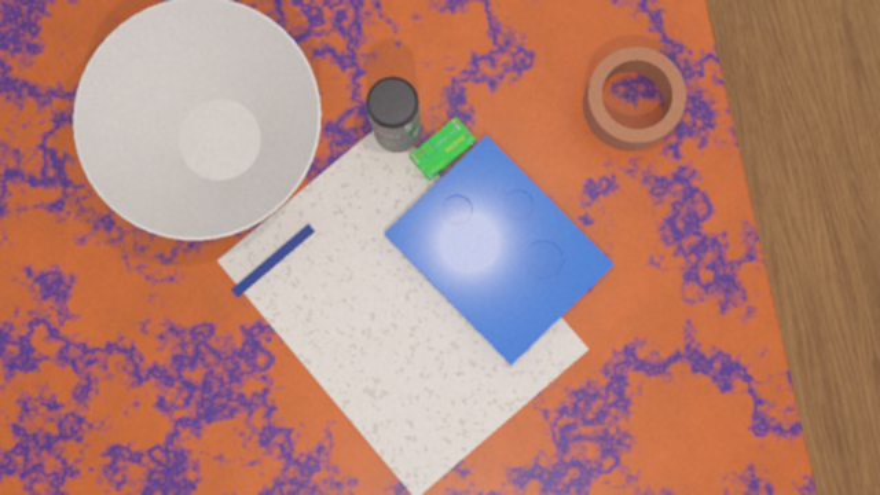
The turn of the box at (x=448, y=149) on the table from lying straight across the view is 40 deg.
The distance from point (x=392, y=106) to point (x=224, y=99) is 236 mm.
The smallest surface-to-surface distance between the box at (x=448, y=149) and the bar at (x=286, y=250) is 132 mm.
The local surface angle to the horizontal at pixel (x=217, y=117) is 0 deg.
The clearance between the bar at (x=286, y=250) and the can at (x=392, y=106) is 117 mm.
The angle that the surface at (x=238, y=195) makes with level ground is 54 deg.
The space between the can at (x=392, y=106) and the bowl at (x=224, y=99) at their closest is 46 mm.
